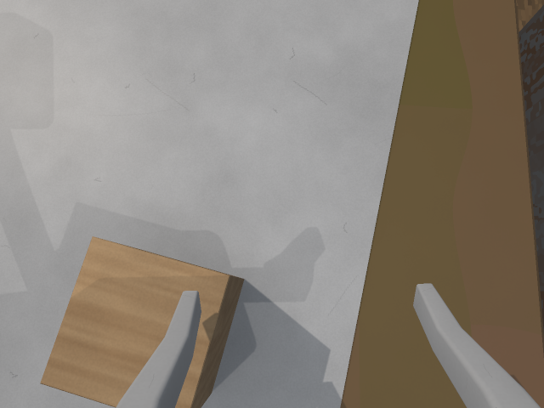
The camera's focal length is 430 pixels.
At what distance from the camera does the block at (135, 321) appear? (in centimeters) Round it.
15cm from the camera.

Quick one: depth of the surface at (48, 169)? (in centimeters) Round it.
21cm from the camera.

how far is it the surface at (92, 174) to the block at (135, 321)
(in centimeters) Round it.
The distance is about 9cm.

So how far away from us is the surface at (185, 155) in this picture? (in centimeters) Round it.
Depth: 21cm.

